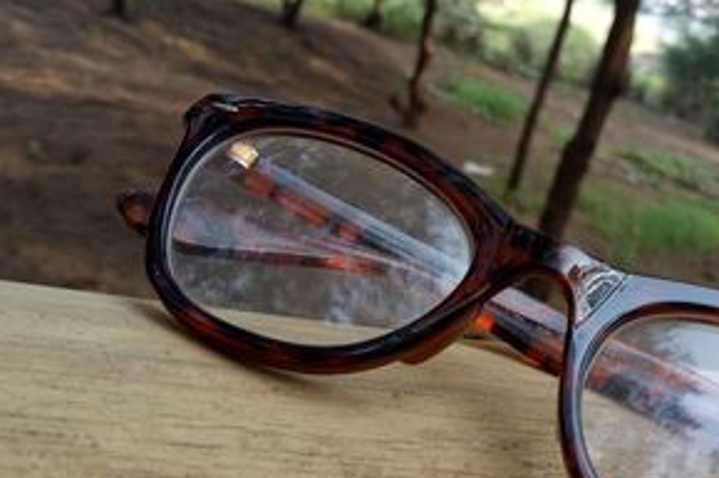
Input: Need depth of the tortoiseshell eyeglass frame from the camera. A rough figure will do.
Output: 24 cm
